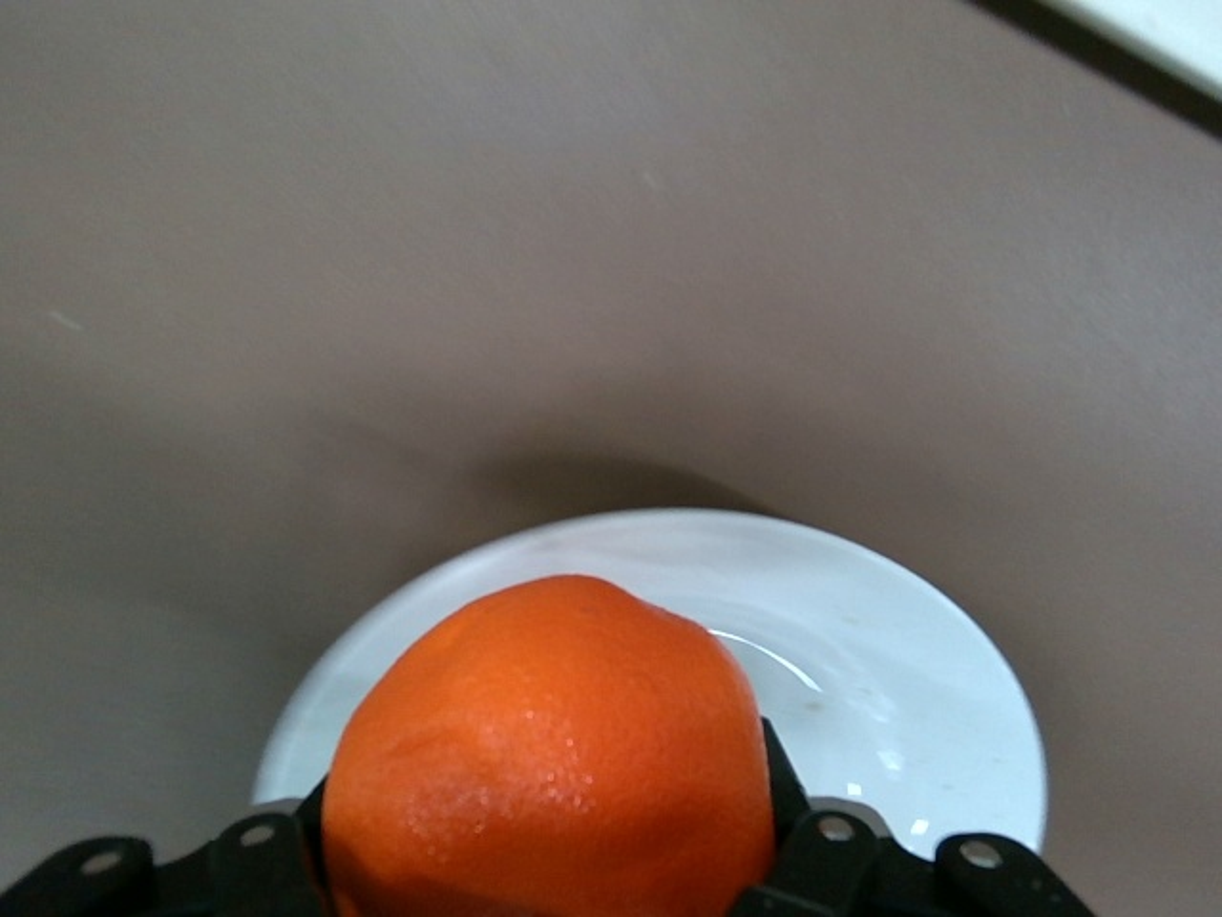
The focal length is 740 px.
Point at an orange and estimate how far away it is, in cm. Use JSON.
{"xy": [558, 759], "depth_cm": 9.8}
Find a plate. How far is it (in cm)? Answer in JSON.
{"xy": [888, 696], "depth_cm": 20.8}
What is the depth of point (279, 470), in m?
0.203
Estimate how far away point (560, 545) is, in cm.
18.1
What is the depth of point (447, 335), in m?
0.193
